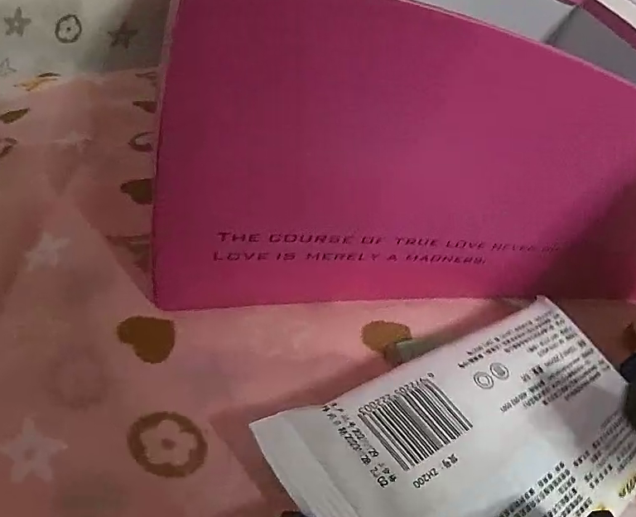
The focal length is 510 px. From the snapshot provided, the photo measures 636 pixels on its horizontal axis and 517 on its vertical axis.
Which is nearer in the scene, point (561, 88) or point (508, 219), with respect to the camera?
point (561, 88)

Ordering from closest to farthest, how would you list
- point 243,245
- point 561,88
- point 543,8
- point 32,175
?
point 561,88 < point 243,245 < point 32,175 < point 543,8

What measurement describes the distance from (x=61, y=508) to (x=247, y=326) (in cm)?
8.0

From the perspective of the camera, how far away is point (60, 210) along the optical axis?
0.611 feet

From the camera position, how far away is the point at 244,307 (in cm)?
16.9

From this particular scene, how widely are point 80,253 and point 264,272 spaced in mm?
71

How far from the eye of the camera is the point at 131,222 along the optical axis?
0.618 ft

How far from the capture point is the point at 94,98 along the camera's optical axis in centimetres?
25.8

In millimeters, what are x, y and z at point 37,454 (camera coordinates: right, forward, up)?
(-79, 116, -45)

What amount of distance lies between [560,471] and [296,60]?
0.415 feet

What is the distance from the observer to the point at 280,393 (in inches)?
5.77

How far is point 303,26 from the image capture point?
0.105 meters

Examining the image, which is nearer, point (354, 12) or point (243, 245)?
point (354, 12)

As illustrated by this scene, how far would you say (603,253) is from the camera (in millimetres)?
193

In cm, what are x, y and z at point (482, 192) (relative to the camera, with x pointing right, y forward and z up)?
(5.0, 15.3, 2.2)

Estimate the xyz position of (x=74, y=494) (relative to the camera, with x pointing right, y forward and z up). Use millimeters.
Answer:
(-66, 110, -53)

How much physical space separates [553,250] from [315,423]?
11.9 cm

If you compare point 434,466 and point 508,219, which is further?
point 508,219

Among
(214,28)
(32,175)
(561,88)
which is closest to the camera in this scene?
(214,28)

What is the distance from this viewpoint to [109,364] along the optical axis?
0.465 ft

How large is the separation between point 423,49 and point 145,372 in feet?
0.370

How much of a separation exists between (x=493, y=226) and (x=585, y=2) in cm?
29.8

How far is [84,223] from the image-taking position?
7.23 inches
